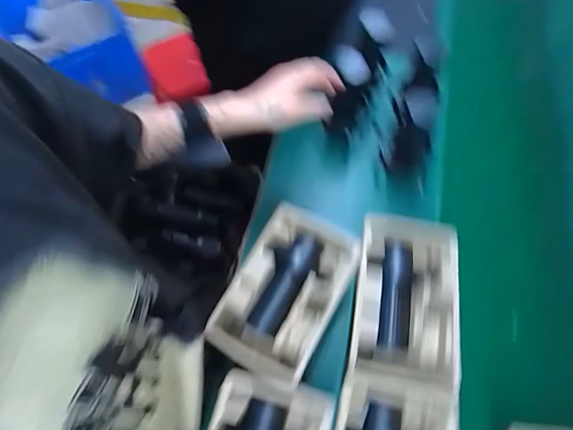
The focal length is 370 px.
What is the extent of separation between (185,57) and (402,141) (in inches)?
65.14

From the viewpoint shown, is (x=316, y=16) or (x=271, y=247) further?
(x=316, y=16)

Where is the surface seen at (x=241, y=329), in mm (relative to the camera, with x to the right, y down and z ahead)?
(-68, 172, 550)

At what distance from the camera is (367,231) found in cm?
55.5

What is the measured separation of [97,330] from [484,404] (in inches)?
34.90

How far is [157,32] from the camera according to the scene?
6.472 ft

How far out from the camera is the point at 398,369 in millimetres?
482

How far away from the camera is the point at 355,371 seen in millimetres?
478

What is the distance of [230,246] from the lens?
1.029m

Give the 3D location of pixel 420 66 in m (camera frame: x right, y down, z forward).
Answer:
(0.225, -0.249, 0.615)

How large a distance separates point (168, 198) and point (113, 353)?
82.5 cm

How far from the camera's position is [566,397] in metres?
0.786

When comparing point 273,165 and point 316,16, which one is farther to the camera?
point 273,165

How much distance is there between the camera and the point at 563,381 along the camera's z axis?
2.616ft

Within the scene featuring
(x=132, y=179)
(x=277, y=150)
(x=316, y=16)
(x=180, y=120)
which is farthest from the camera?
(x=132, y=179)

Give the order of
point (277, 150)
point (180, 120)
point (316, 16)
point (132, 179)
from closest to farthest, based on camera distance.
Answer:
point (180, 120), point (316, 16), point (277, 150), point (132, 179)

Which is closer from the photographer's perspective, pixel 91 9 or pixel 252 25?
pixel 252 25

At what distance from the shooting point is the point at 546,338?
835mm

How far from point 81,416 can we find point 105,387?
20mm

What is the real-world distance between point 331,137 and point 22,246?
63.6 cm

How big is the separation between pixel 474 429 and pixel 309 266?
22.71 inches

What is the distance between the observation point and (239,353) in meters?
0.488

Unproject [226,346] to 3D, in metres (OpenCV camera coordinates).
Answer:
(-0.081, 0.177, 0.492)
